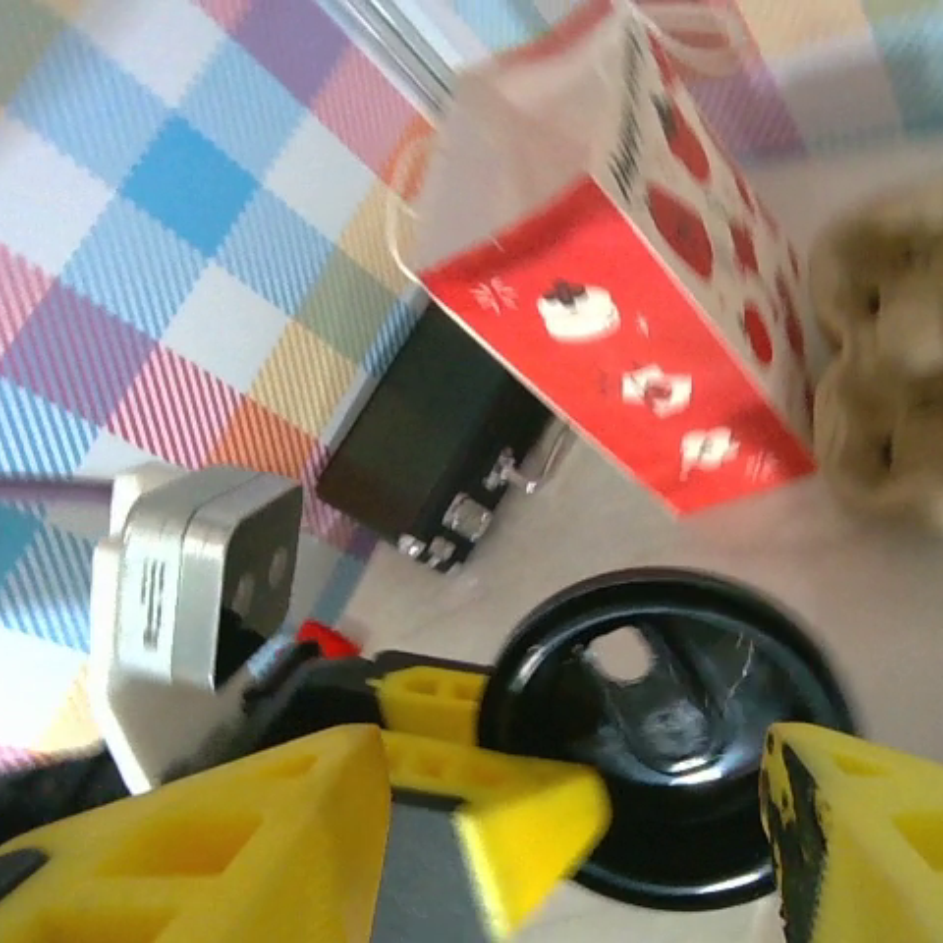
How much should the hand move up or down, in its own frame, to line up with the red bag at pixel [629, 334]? 1.6 in down.
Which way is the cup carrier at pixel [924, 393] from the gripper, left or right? Right.
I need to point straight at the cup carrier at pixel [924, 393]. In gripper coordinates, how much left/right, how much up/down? 8.0 in to the right, 3.1 in down.
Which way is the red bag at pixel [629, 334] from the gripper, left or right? Right.
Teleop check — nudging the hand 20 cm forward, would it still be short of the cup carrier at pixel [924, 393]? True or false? True.
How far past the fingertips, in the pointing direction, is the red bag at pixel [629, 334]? About 12.8 in.
